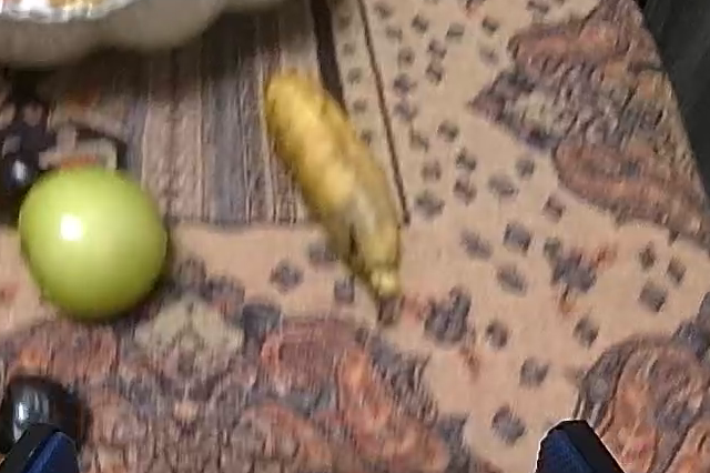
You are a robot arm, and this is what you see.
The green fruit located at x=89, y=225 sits 198 millimetres from the camera.
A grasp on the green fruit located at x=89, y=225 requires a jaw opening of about 44 millimetres.
